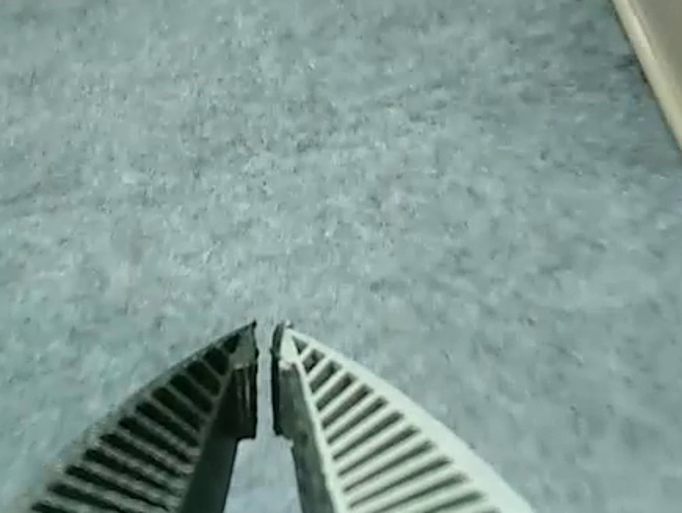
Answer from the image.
Relative to the camera, the spot at (439, 403) sits at a depth of 18.1 cm.
Seen from the camera, the spot at (377, 110) lies at a depth of 21.2 cm.
The picture puts the spot at (185, 91) at a depth of 22.9 cm.
From the lens, the spot at (457, 322) is about 18.7 cm away.
When the spot at (69, 121) and the spot at (268, 320) are compared by camera distance, the farther is the spot at (69, 121).
The straight-line distance between the spot at (377, 110) and the spot at (185, 91) is 6.6 cm.
The estimated depth of the spot at (275, 82) from the camera is 22.2 cm.
